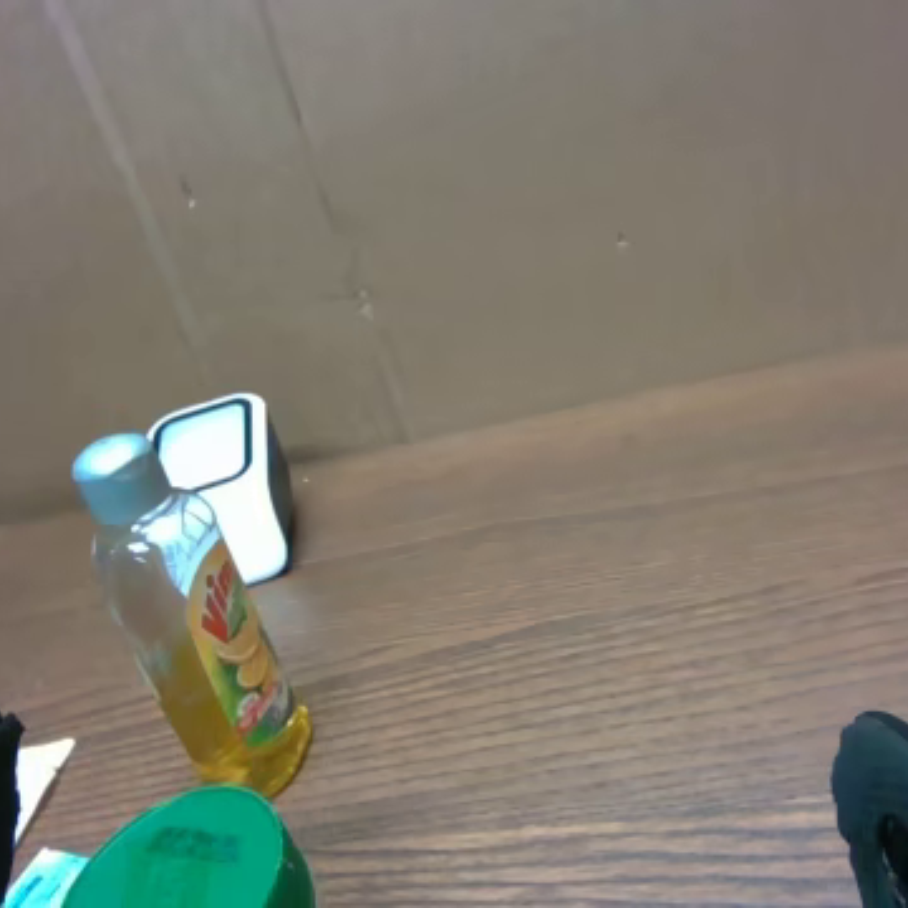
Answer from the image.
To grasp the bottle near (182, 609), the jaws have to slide left.
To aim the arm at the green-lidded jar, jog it 7 cm left and 13 cm down.
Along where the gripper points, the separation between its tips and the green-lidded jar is 9 cm.
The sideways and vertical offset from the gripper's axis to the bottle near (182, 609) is 10 cm left and 12 cm down.
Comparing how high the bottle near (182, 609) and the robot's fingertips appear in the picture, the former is higher.
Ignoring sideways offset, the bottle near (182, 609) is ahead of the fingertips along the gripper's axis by 19 cm.
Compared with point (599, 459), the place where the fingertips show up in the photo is lower.
